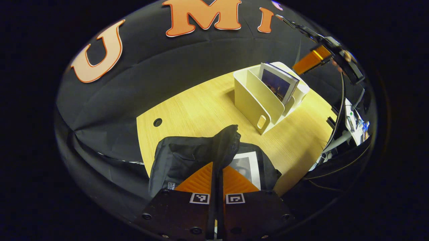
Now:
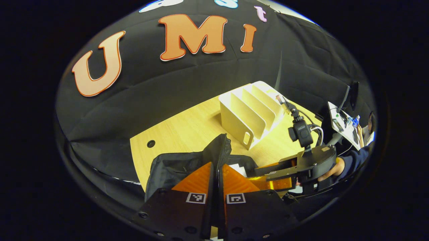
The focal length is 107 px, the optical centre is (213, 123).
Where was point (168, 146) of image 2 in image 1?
[176, 125]
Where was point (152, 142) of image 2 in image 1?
[159, 120]
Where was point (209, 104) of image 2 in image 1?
[222, 80]
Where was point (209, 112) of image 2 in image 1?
[222, 88]
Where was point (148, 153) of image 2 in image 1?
[154, 133]
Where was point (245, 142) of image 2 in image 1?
[259, 125]
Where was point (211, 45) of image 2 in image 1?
[224, 22]
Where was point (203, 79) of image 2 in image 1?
[216, 54]
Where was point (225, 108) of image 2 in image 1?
[240, 86]
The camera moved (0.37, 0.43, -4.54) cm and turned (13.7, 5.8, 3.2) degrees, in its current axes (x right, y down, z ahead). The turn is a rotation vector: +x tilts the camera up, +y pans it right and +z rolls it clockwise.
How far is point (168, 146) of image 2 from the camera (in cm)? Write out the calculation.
Match in image 1: (176, 125)
Lens distortion: too large to triangulate
Depth by eye ≈ 49.4 cm
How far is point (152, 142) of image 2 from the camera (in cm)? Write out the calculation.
Match in image 1: (159, 120)
Lens distortion: too large to triangulate
Depth by eye ≈ 52.0 cm
